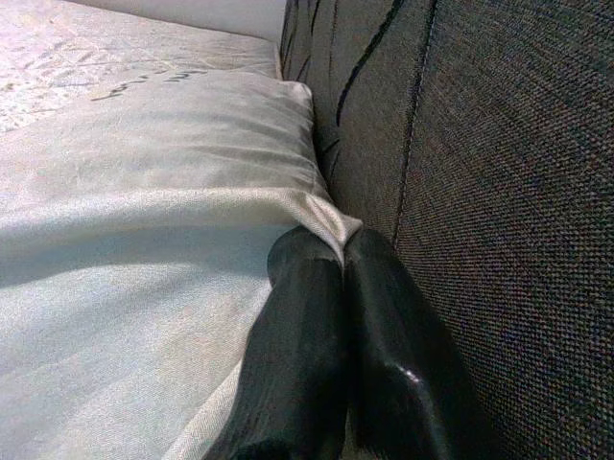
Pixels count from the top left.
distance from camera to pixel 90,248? 11.0 centimetres
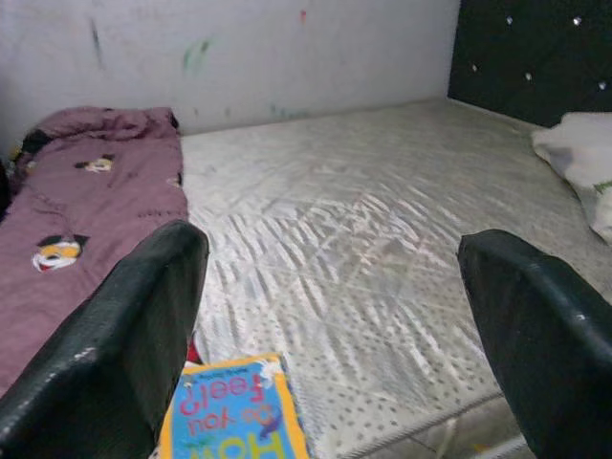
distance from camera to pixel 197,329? 60.3 centimetres
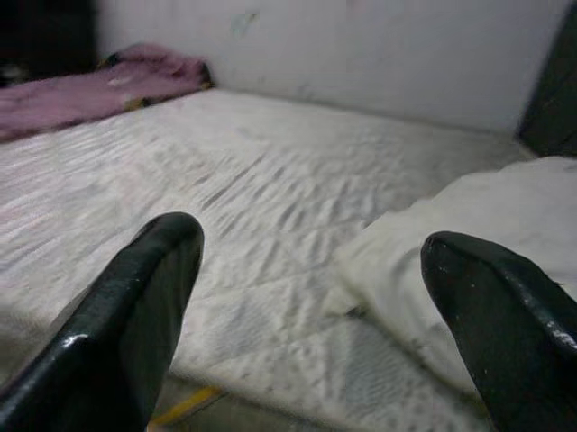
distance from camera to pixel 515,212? 39.0 centimetres
